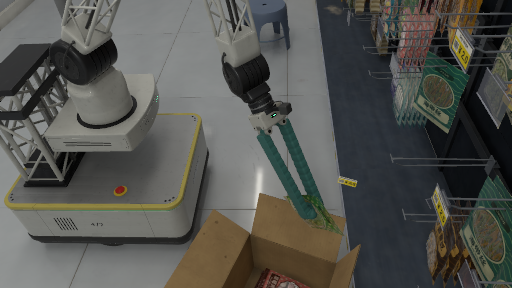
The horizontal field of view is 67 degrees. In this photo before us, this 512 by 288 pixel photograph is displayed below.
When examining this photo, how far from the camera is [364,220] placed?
1389 millimetres

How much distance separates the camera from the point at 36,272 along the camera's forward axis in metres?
1.481

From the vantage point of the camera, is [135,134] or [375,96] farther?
[375,96]

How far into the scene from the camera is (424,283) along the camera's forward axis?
3.955 feet

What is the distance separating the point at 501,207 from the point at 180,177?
0.998 metres

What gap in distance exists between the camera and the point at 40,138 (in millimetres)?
1294

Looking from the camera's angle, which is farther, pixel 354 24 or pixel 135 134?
pixel 354 24

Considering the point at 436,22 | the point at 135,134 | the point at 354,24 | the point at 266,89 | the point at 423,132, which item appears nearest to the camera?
the point at 266,89

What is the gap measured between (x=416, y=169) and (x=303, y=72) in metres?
1.039

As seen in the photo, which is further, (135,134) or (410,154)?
(410,154)

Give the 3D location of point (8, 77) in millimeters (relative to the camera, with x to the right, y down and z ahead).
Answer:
(-770, -207, 1207)

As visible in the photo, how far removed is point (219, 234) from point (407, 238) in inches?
25.22

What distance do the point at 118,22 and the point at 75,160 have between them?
191.5cm

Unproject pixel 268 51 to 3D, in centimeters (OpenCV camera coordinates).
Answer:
(8.3, -61.4, 257.7)

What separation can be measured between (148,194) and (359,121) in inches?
39.13

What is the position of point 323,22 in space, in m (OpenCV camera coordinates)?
(0.440, -0.791, 2.526)

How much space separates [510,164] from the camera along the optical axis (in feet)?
3.475

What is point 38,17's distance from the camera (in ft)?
10.595

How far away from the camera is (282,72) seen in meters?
2.381

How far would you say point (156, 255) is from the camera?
4.926 ft

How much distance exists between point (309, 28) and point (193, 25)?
2.861ft

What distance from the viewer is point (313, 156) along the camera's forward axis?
183.7 centimetres

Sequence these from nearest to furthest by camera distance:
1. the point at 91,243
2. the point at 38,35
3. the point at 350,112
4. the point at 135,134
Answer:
the point at 135,134
the point at 91,243
the point at 350,112
the point at 38,35
